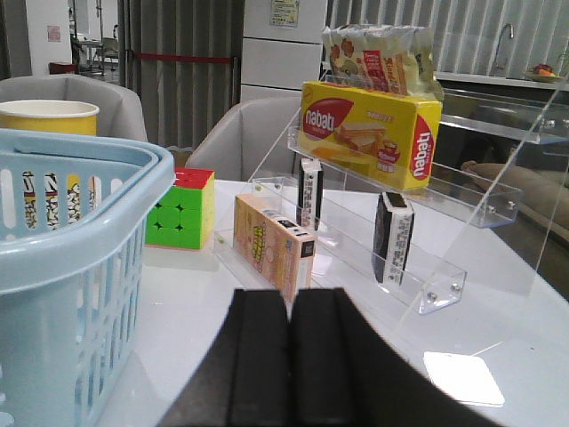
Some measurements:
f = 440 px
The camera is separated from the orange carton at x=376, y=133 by 46.3 cm.
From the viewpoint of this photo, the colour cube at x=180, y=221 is 59.1 cm away.
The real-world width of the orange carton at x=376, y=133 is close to 9.1 cm.
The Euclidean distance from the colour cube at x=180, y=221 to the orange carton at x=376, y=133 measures 28.6 cm.
